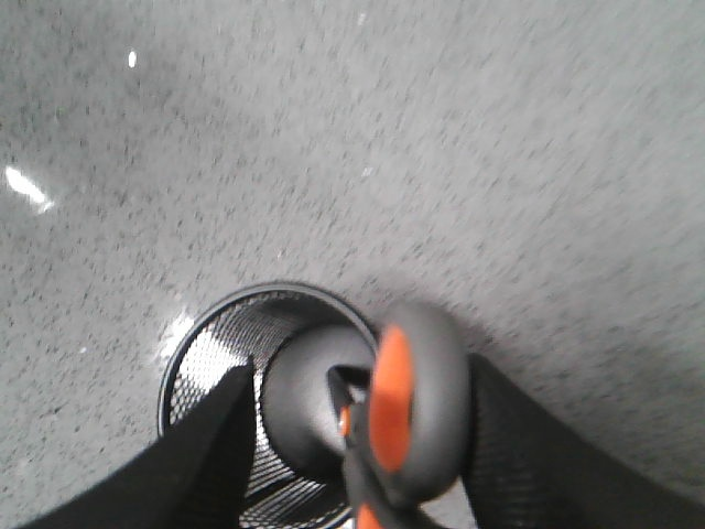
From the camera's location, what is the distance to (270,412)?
0.28 meters

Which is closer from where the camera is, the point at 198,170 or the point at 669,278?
the point at 669,278

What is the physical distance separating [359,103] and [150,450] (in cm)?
26.8

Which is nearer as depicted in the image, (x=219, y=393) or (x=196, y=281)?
(x=219, y=393)

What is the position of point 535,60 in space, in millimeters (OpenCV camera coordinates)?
(101, -109, 306)

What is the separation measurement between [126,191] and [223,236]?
0.07 meters

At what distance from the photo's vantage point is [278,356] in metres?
0.28

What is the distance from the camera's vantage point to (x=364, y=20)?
0.33 metres

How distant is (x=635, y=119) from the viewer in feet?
0.95

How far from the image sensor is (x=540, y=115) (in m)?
0.30

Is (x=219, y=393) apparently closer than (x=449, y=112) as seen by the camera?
Yes

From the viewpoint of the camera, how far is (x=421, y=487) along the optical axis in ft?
0.34

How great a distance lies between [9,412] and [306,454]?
0.595 ft

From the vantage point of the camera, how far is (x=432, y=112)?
0.31 metres

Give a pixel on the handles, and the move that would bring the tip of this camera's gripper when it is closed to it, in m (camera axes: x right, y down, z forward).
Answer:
(425,386), offset (0.013, -0.006, -0.014)

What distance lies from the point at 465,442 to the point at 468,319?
7.15 inches

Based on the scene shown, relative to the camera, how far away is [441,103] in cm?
31.1

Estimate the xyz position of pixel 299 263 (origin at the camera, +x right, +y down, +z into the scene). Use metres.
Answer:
(-0.033, 0.006, 0.304)
